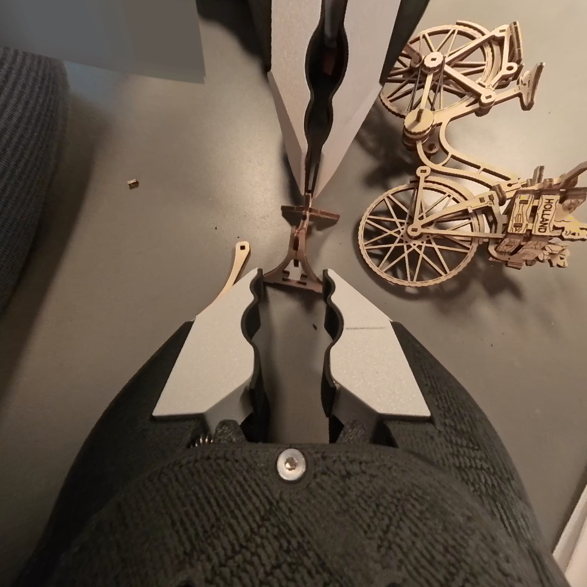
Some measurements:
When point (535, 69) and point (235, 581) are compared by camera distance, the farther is point (535, 69).
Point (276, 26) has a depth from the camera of 12.3 cm.
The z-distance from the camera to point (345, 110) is 13.2 cm.
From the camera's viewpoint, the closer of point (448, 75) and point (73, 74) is point (448, 75).
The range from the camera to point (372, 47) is 12.2 cm.
